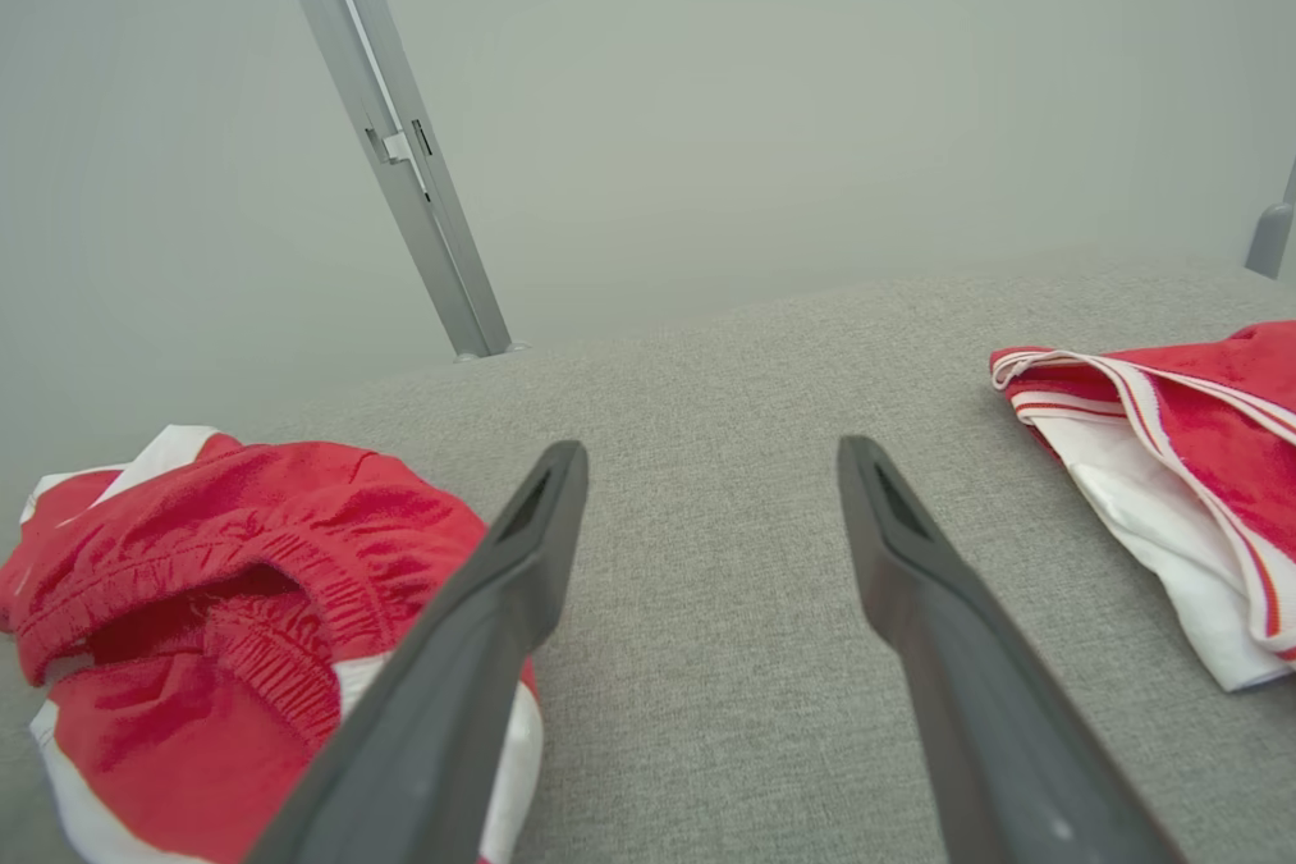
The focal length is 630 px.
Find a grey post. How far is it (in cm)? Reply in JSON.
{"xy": [372, 74], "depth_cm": 61.2}
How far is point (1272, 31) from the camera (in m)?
0.624
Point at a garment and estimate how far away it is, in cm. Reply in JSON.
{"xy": [207, 593], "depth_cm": 22.4}
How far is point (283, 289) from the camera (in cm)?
72.6
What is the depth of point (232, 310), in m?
0.735
